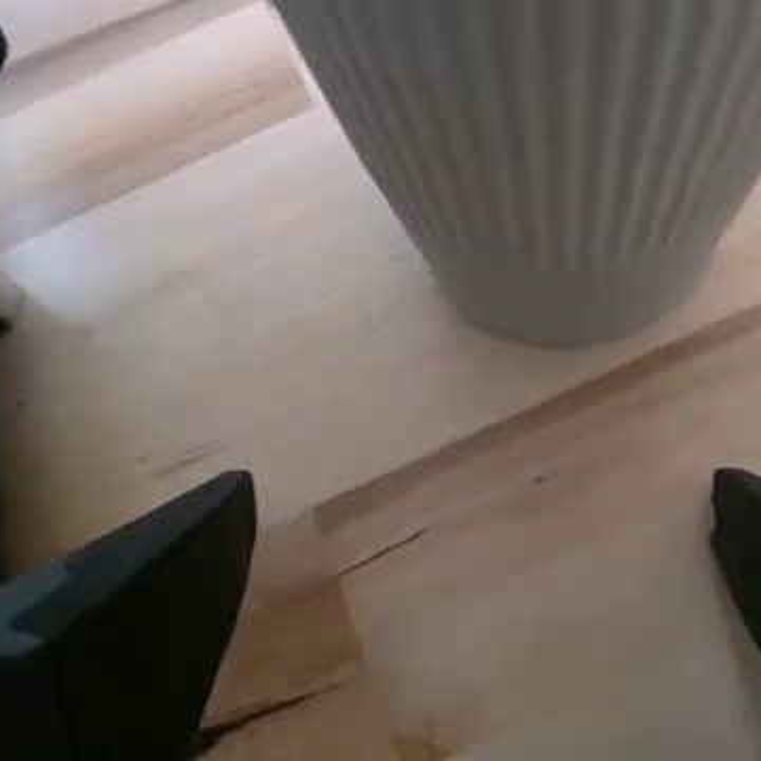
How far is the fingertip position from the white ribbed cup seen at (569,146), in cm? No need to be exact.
Approx. 6cm
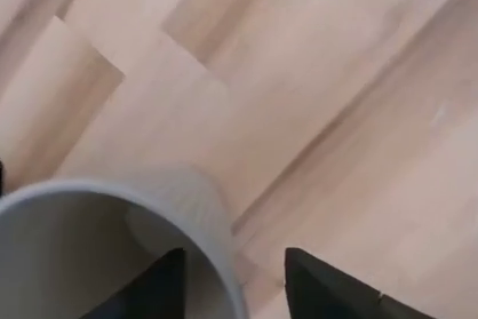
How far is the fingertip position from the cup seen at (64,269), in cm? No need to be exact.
Approx. 8cm
